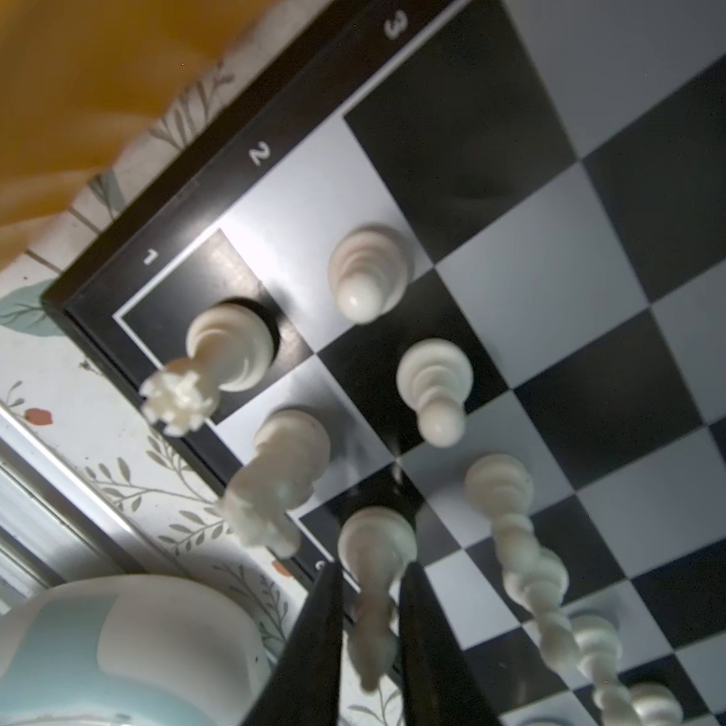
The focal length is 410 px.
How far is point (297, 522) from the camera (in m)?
0.108
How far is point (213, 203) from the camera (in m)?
0.082
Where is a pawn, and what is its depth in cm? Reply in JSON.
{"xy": [497, 485], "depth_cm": 9.1}
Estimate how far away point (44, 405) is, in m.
0.121
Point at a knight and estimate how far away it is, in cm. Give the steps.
Location: (279, 464)
Edge pixels: (252, 546), (298, 410)
Apparent size = √((298 - 252)² + (546 - 410)²) = 144 px
True size ≈ 2.9 cm
Depth = focal length · true size / apparent size = 410 · 2.9 / 144 = 8.3 cm
